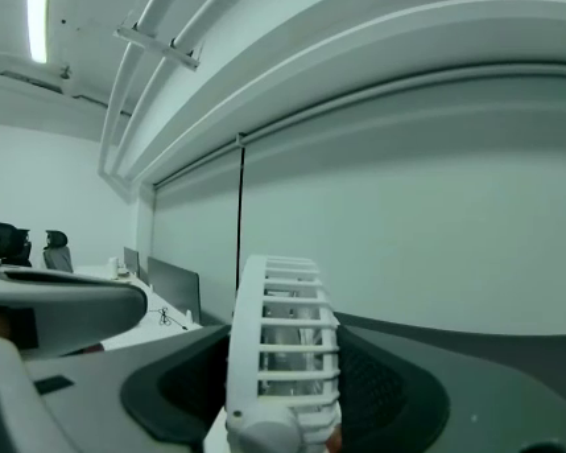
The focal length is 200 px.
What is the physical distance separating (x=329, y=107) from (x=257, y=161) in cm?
47.4

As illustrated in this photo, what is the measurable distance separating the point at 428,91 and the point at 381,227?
0.532 meters

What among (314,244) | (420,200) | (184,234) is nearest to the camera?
(420,200)

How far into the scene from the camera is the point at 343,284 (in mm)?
706

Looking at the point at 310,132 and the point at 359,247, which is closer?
the point at 359,247

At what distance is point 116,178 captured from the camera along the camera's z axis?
2451 mm

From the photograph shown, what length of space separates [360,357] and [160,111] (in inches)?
82.24

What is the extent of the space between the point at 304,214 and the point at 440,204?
0.516 metres

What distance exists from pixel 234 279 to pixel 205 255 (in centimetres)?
36.9

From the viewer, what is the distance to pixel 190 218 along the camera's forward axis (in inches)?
60.98

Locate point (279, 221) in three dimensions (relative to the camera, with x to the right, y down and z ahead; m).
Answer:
(-0.019, -0.025, 0.937)

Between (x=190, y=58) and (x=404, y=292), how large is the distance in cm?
134.2

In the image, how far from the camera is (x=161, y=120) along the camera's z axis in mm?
1407

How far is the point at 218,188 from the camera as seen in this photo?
131.0 cm

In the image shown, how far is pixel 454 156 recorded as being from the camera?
1.611ft

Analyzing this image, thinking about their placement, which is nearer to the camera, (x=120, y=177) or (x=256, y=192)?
(x=256, y=192)

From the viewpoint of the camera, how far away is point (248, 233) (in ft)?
3.509

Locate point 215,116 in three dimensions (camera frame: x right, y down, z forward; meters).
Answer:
(-0.384, -0.626, 1.025)

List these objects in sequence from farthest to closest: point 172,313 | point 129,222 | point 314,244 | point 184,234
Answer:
1. point 129,222
2. point 184,234
3. point 172,313
4. point 314,244

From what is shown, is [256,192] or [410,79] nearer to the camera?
[410,79]

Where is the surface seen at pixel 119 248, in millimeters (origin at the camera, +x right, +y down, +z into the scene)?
(-2355, 312, 2385)

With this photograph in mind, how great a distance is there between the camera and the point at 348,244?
0.708 m

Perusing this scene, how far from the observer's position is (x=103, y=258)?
220.0 centimetres
